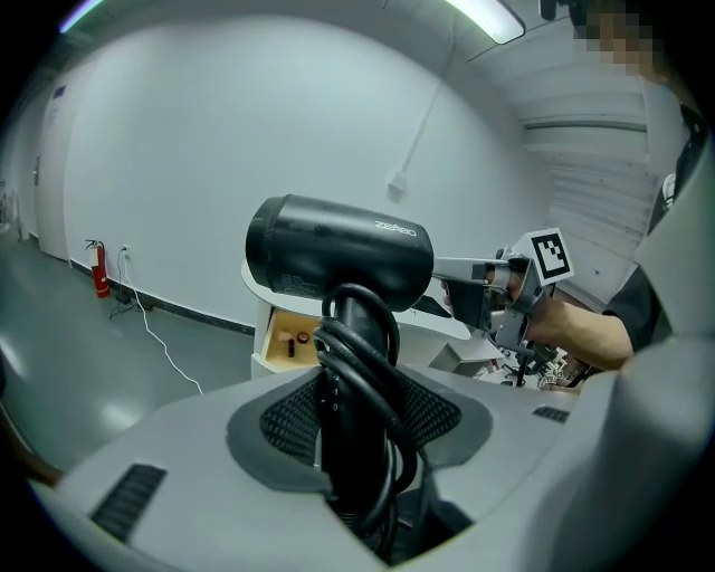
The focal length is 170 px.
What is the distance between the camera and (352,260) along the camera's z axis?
0.110 meters

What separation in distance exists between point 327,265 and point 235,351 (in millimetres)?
1268

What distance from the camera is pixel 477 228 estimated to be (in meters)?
1.150

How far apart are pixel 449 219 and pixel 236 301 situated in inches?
62.88

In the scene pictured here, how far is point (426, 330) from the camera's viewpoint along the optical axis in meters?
0.697

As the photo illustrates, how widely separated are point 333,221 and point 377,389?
11.0 centimetres

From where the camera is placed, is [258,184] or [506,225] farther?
[506,225]

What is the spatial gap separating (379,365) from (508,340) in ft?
0.679

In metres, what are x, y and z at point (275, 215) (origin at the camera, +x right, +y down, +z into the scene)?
(-0.057, -0.050, 0.107)

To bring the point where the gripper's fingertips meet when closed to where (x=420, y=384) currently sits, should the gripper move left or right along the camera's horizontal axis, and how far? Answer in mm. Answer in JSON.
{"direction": "right", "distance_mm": 26}

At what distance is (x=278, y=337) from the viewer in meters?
0.609

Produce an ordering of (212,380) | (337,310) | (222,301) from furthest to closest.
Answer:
1. (222,301)
2. (212,380)
3. (337,310)

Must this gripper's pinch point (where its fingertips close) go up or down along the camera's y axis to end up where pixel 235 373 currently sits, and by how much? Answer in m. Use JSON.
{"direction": "down", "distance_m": 0.488}

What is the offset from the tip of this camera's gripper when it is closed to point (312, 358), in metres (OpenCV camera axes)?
(-0.182, 0.227, 0.506)

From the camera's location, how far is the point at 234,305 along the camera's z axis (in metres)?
1.020

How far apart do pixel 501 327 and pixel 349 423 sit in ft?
0.705

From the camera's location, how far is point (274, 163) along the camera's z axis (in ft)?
2.344

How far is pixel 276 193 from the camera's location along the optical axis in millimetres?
791

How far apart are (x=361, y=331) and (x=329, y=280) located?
0.132ft

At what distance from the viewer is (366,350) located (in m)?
0.095

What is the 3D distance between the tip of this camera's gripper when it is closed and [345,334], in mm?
32

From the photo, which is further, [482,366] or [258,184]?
[482,366]

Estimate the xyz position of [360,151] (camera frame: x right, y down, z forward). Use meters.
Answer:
(0.018, -0.736, 0.775)

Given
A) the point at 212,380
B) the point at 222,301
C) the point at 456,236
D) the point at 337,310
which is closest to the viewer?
the point at 337,310

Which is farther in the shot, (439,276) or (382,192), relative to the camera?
(382,192)

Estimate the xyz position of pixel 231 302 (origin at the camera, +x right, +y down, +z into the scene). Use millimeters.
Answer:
(-862, 110, 1005)

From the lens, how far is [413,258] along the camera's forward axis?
0.113 meters
